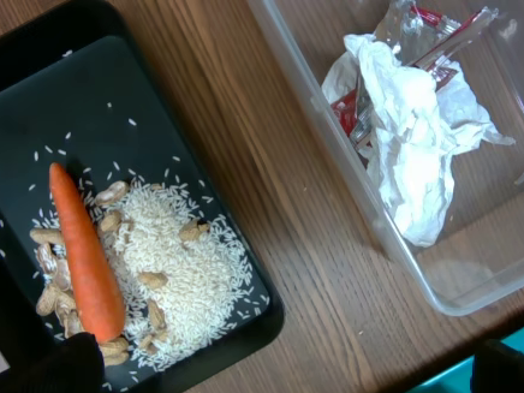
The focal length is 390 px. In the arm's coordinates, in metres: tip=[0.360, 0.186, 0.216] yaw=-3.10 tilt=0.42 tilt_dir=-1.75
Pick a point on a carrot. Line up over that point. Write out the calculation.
Carrot: at (93, 281)
Spot straight below the gripper: (261, 247)
Error right in the picture ≈ -0.122 m
Error up in the picture ≈ -0.022 m
Picture right, in the arm's axes = (cos(yaw), sin(yaw)) = (cos(-3.10), sin(-3.10)) = (-0.999, -0.042)
Picture up, in the arm's axes = (-sin(yaw), cos(yaw)) = (0.042, -0.999)
Move = error right * picture right + error up * picture up = -0.122 * (-0.999, -0.042) + (-0.022) * (0.042, -0.999) = (0.121, 0.027) m
Goal = tip + move = (0.360, 0.186) + (0.121, 0.027) = (0.481, 0.213) m
Length of the move = sqrt(0.121^2 + 0.027^2) = 0.124 m
Lined up before the move (within 0.02 m)? 0.124 >= 0.02, so no
